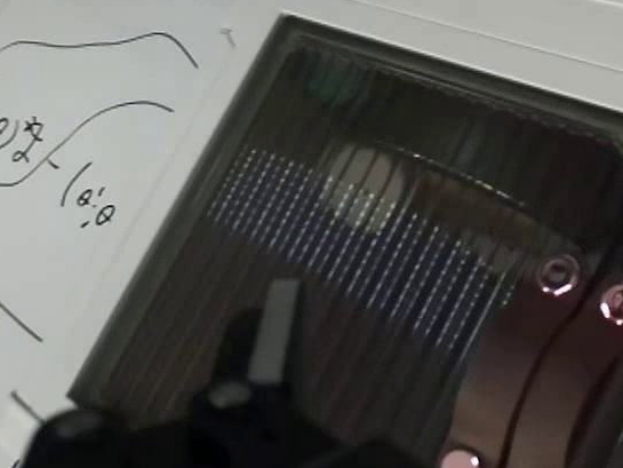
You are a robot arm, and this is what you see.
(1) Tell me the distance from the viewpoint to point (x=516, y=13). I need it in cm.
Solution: Somewhere near 31.0 cm.
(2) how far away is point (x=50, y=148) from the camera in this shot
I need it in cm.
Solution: Looks like 89.2 cm.
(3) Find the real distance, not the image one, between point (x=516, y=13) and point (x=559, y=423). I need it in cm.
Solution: My estimate is 15.1 cm.
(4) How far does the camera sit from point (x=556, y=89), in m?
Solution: Looks like 0.294 m.
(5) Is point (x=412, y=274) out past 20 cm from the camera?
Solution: Yes
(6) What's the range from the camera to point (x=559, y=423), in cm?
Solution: Approximately 27.5 cm.
